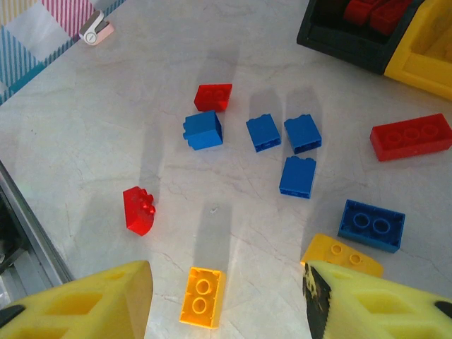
Should a planner that only sees the right half of the picture be able to grasp the red lego at [426, 134]? Answer: yes
If the yellow brick at [203, 300] slides left in the image, does the sideways gap between it and the red lego at [426, 134] get smaller? Answer: no
